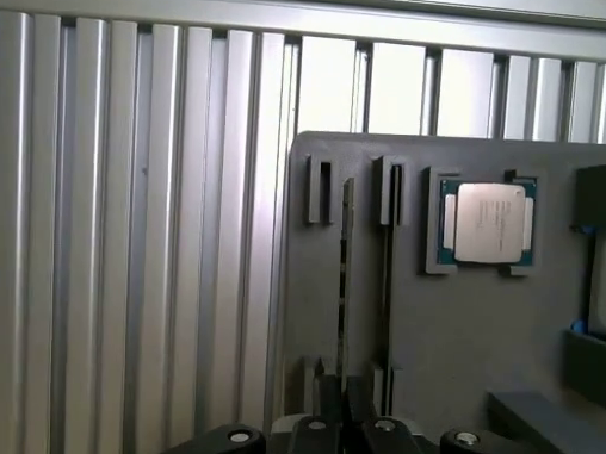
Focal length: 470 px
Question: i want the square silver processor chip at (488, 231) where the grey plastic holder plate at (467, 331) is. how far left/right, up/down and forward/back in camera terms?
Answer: 6 millimeters to the left, then 56 millimeters down, then 16 millimeters forward

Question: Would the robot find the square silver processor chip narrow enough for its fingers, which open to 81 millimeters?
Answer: yes

